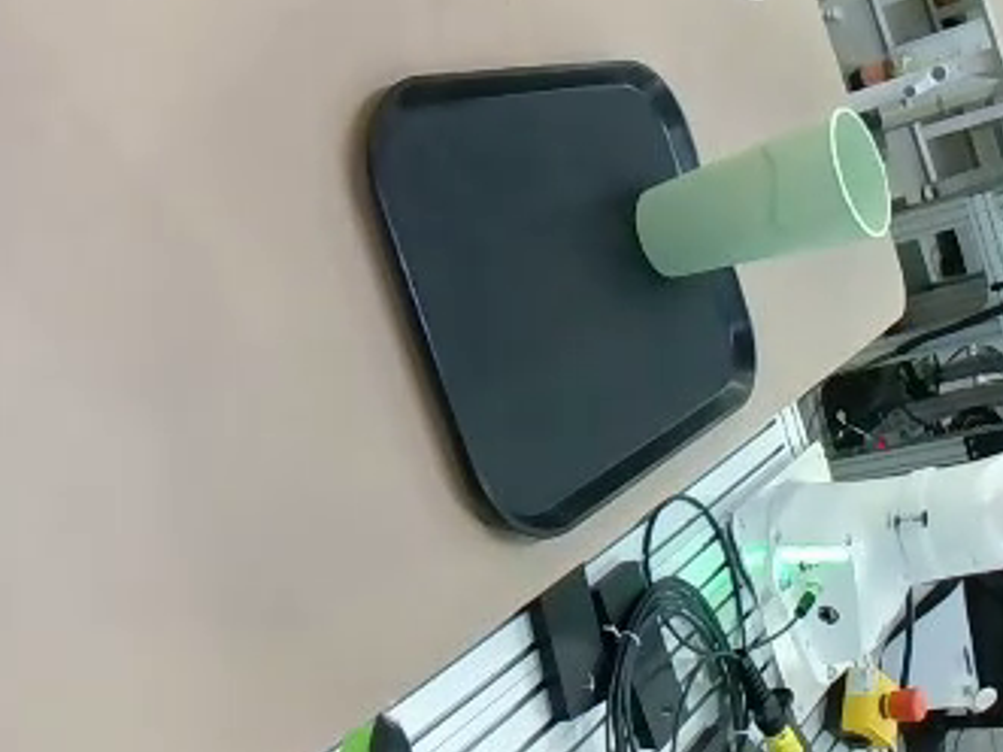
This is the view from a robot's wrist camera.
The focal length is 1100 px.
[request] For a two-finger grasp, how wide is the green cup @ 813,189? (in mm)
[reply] 72 millimeters.
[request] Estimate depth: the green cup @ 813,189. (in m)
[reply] 0.675 meters.
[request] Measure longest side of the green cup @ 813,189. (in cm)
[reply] 17.3 centimeters.
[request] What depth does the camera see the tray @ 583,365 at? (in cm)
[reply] 67.0 centimeters.
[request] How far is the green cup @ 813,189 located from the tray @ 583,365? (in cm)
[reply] 18.1 centimeters.
